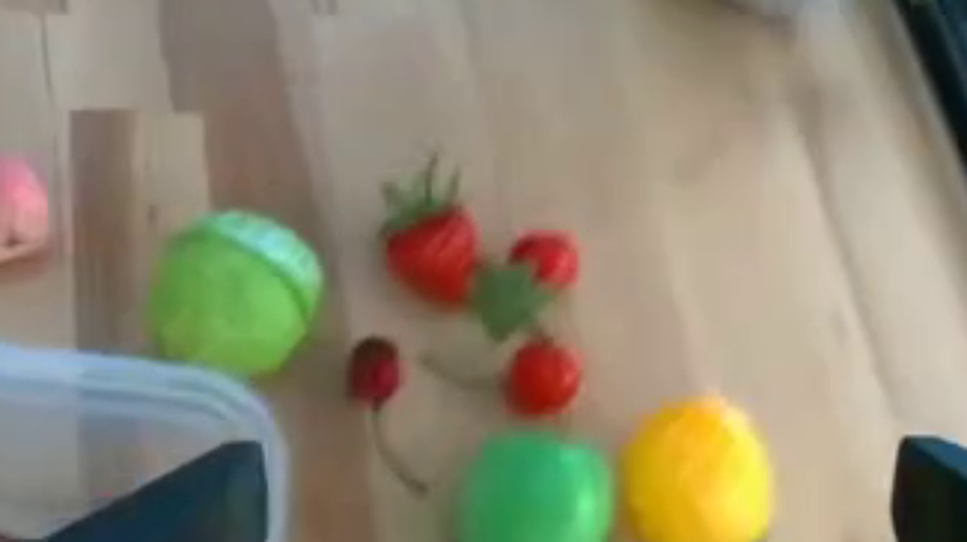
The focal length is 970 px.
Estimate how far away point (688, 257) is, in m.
0.40
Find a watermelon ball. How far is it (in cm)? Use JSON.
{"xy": [239, 272], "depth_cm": 29.2}
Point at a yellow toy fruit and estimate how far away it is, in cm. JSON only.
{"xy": [697, 472], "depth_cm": 31.8}
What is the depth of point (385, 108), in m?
0.38
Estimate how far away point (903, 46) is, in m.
0.52
